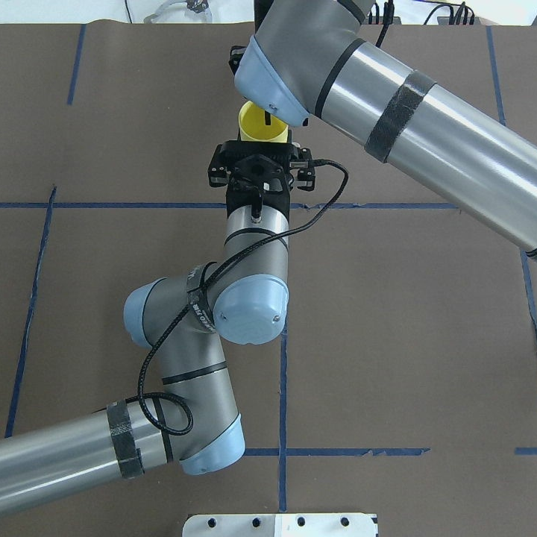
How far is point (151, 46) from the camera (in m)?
1.02
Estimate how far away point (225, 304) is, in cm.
53.1
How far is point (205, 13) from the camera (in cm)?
117.4
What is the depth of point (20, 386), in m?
0.79
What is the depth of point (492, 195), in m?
0.41
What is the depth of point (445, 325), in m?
0.82
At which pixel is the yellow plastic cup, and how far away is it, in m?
(253, 127), 0.739 m
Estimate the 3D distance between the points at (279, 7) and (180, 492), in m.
0.63
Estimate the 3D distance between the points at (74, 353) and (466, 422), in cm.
60.3
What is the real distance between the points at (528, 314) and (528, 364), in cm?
8.0
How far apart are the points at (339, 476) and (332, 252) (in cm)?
34.7
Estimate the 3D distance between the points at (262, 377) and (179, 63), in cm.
62.4
